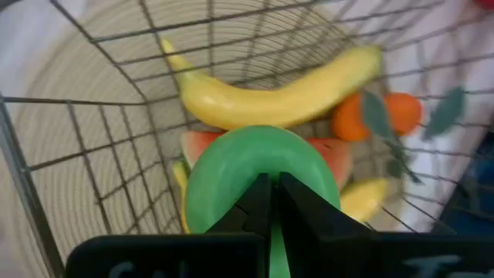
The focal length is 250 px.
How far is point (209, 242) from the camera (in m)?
0.035
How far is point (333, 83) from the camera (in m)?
0.202
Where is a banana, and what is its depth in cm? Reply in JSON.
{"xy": [230, 107], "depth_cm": 18.7}
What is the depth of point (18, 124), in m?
0.193
